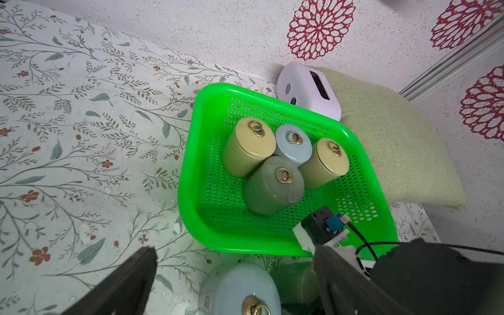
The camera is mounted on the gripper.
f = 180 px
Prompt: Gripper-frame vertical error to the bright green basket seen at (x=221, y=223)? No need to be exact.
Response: Down 0.14 m

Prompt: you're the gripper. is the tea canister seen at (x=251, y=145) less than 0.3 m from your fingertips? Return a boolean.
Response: True

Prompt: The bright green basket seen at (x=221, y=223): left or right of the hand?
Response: Left

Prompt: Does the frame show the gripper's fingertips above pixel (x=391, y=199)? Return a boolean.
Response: False

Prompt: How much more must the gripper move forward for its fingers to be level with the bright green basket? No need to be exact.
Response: 0.15 m

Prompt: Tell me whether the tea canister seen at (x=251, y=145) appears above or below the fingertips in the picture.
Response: Above

